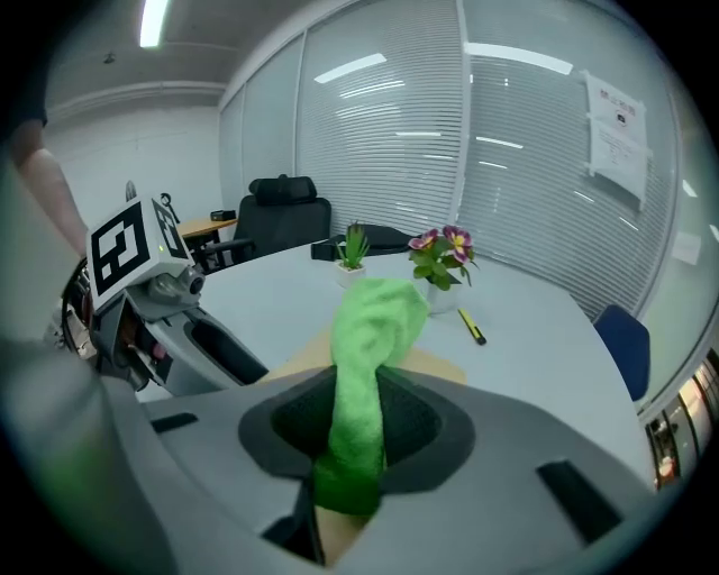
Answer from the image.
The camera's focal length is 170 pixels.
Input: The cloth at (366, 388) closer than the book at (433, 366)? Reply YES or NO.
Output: YES
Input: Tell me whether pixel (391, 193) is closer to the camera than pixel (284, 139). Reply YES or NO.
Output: YES
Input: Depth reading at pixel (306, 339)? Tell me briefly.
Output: Looks like 8.9 in.
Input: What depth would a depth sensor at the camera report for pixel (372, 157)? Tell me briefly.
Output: 29.4 in.
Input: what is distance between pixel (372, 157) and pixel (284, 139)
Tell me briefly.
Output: approx 33.0 in
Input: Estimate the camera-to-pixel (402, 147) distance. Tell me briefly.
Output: Roughly 25.6 in from the viewpoint.
